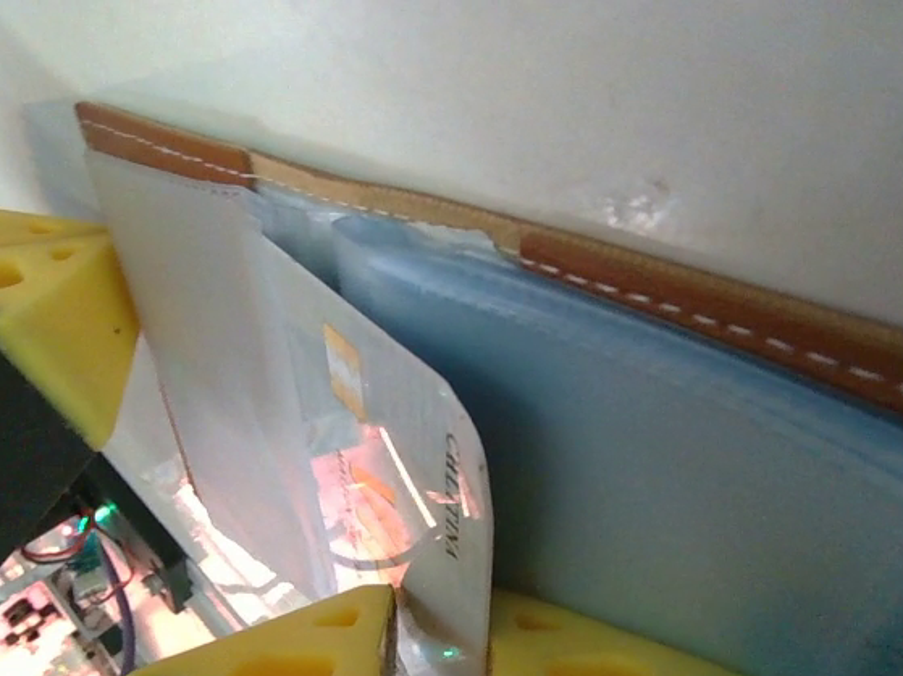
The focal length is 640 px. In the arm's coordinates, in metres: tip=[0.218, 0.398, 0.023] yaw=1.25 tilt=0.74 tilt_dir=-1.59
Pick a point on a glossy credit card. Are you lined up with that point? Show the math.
Glossy credit card: at (401, 460)
Where the gripper would land, going straight down: (439, 614)
Offset right in the picture ≈ -0.007 m
Offset up in the picture ≈ 0.027 m
Picture right, in the arm's axes = (cos(yaw), sin(yaw)) = (cos(1.25), sin(1.25)) = (0.315, 0.949)
Picture up, in the arm's axes = (-sin(yaw), cos(yaw)) = (-0.949, 0.315)
Move = offset right × picture right + offset up × picture up = -0.007 × (0.315, 0.949) + 0.027 × (-0.949, 0.315) = (-0.028, 0.002) m
Goal = tip + move = (0.218, 0.398) + (-0.028, 0.002) = (0.190, 0.400) m
Distance to move = √((-0.028)² + 0.002²) = 0.028 m
Lined up (within 0.02 m)? 0.028 ≥ 0.02, so no
